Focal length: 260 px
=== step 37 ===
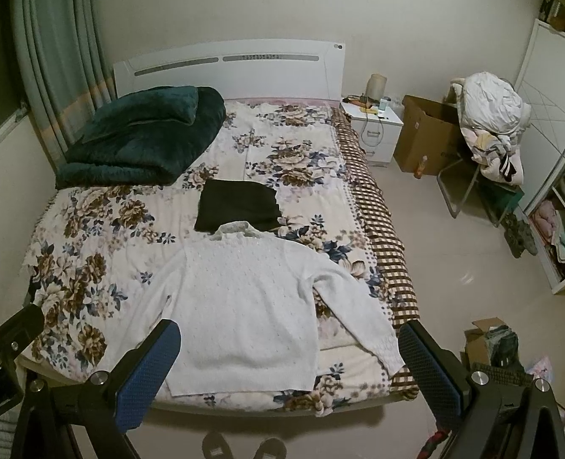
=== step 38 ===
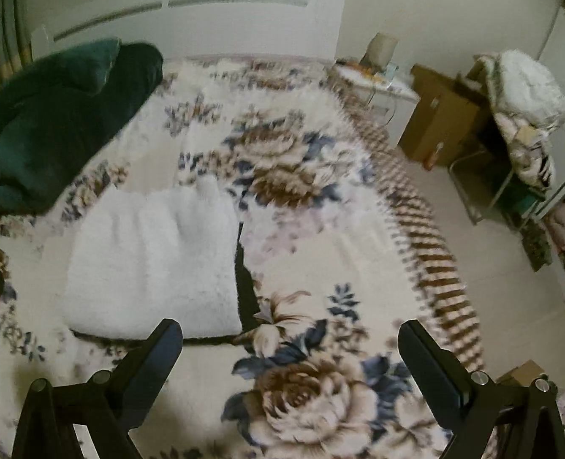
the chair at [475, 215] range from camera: 1.31 meters
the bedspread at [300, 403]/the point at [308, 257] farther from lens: The point at [308, 257]
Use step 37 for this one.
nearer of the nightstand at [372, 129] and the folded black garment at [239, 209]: The folded black garment
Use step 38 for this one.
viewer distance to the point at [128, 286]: 0.26 meters
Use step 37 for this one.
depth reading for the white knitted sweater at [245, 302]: 0.76 meters
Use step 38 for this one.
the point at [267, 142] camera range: 0.58 meters
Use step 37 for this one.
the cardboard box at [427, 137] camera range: 1.74 meters
